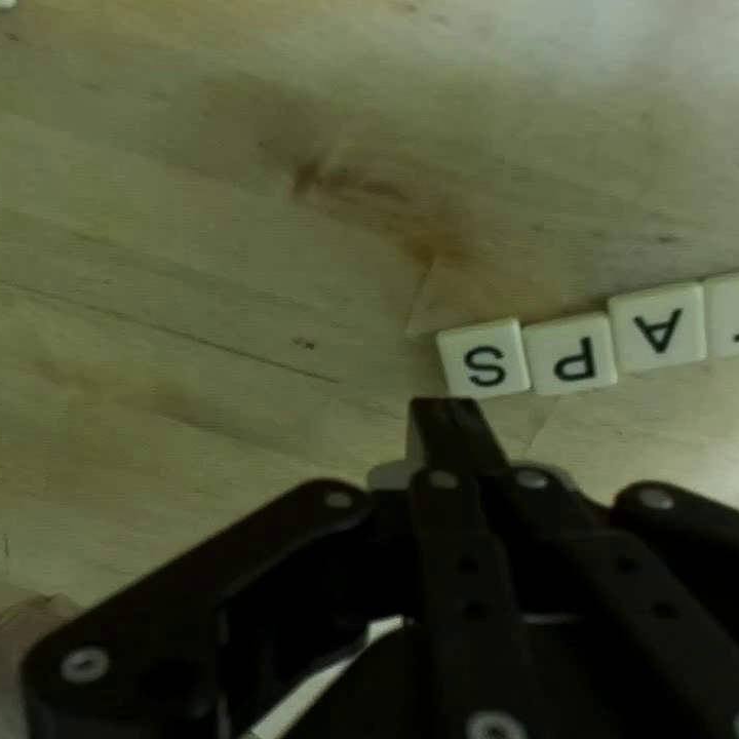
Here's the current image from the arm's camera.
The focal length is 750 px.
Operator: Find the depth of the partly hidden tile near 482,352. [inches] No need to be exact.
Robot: ~7 in
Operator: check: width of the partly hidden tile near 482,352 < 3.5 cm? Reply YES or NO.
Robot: YES
